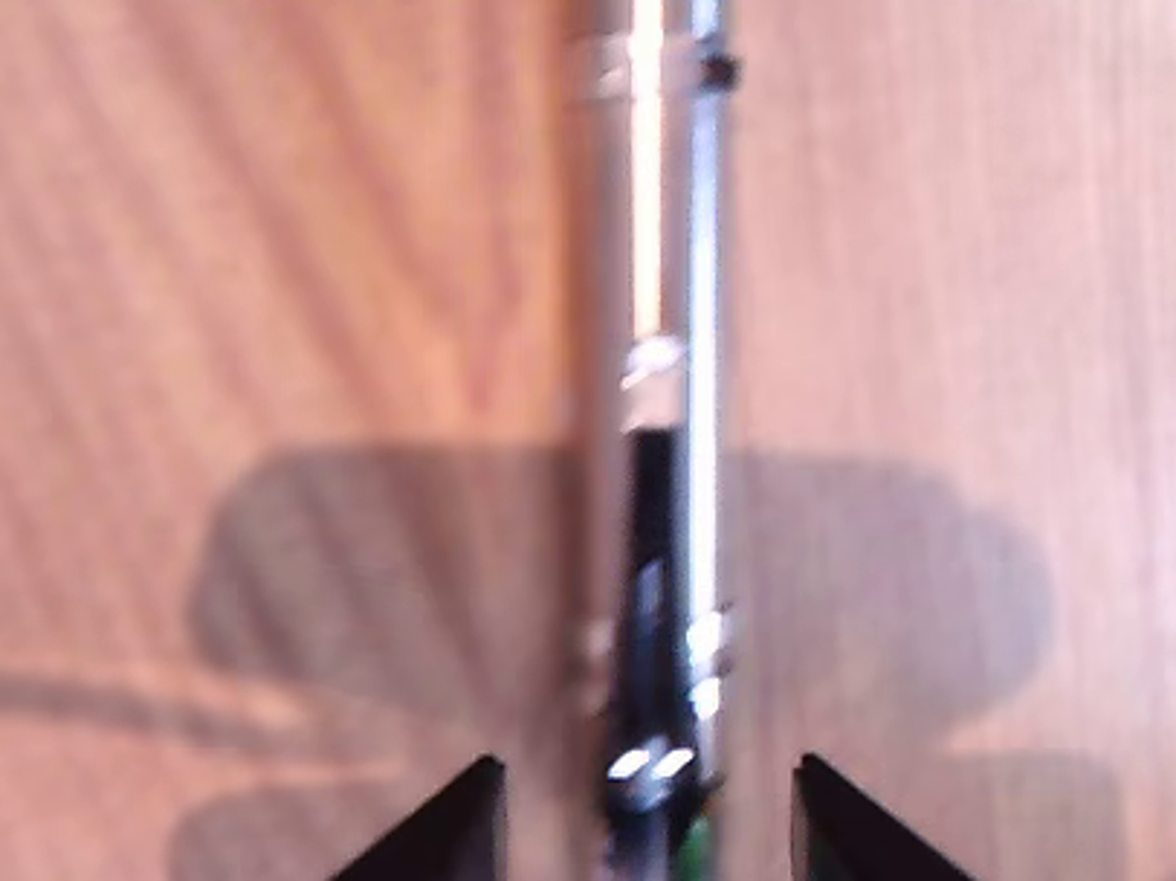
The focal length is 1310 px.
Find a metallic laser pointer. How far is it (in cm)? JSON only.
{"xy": [656, 73], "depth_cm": 13.2}
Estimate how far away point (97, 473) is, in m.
0.134
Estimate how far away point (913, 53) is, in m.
0.156
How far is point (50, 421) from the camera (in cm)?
13.2
